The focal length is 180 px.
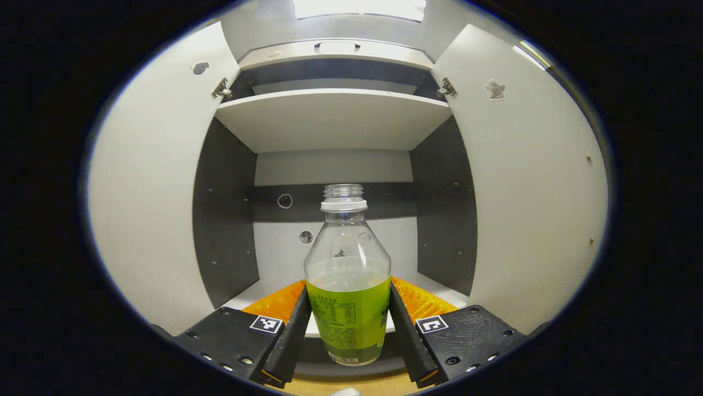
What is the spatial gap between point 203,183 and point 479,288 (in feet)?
1.650

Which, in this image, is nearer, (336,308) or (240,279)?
(336,308)

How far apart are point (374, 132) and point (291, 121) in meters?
0.194

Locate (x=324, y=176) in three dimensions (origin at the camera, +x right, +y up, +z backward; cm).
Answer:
(-8.5, 7.6, -47.9)

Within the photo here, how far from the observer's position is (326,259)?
0.101m

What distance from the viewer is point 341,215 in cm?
10.6

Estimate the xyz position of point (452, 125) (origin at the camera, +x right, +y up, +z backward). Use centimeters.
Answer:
(20.0, 17.8, -29.4)

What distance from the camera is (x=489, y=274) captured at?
0.638ft

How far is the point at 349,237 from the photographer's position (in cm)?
10.4

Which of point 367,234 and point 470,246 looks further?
point 470,246

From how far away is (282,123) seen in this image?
0.318 m

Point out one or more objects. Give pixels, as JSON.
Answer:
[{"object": "clear uncapped bottle", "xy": [347, 308]}]

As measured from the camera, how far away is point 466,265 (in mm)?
266

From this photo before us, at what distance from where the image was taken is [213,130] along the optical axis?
8.71 inches

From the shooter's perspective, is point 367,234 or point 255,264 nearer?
point 367,234

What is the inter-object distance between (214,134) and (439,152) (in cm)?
47.3

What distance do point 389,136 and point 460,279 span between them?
1.342ft

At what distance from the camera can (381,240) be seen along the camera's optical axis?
1.583 feet
